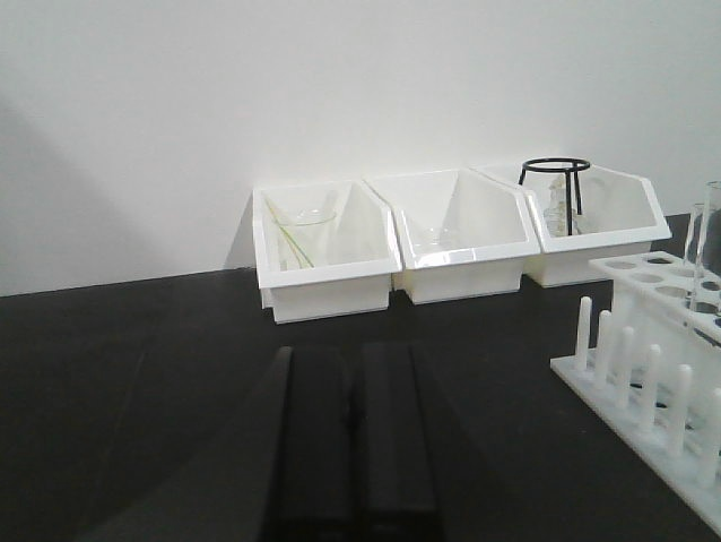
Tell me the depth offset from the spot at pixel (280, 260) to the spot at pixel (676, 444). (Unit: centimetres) Approximately -27.9 centimeters
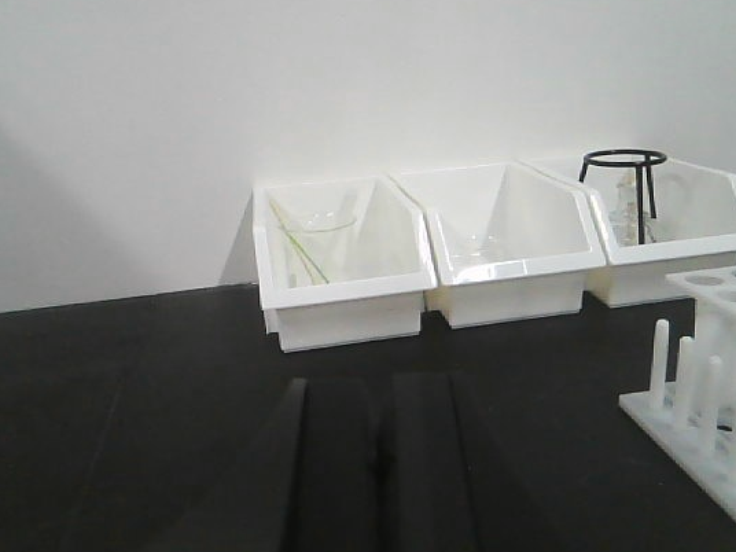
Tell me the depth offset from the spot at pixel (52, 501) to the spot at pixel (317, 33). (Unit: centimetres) Approximately 29.3 centimeters
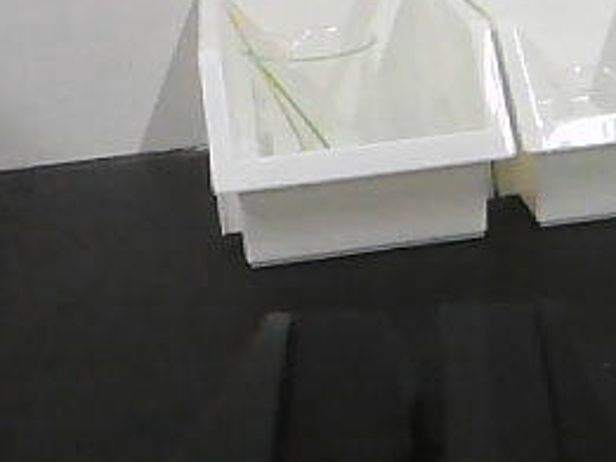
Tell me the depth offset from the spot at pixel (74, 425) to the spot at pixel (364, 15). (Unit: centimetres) Approximately 27.1 centimeters
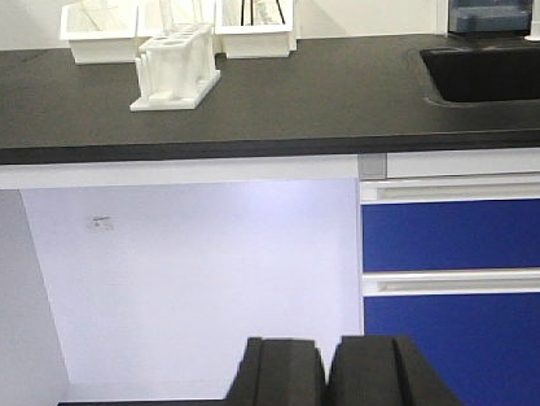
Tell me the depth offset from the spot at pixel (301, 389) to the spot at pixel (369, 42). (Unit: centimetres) Approximately 131.9 centimeters
